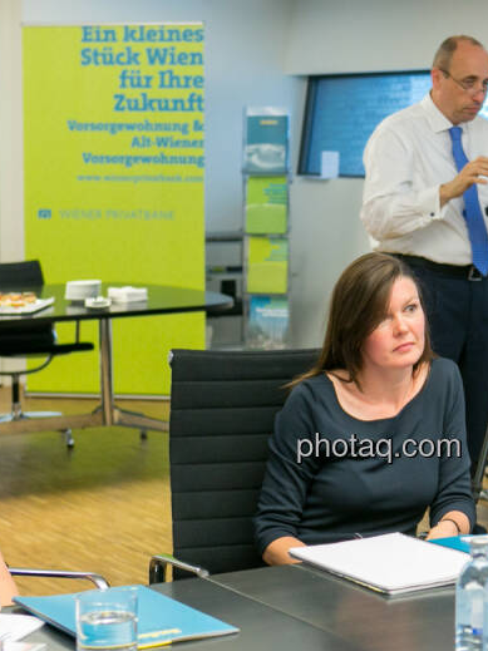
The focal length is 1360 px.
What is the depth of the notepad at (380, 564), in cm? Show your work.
Edge pixels: (291, 551), (468, 558)
True size ≈ 30.5 cm
Size in pixels = √((468 − 291)² + (558 − 551)²) = 177 px
Depth = focal length × true size / size in pixels = 1360 × 30.5 / 177 = 234.4 cm
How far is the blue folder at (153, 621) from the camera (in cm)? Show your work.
Edge pixels: (18, 597), (237, 631)
True size ≈ 32.8 cm
Size in pixels = √((237 − 18)² + (631 − 597)²) = 222 px
Depth = focal length × true size / size in pixels = 1360 × 32.8 / 222 = 200.9 cm
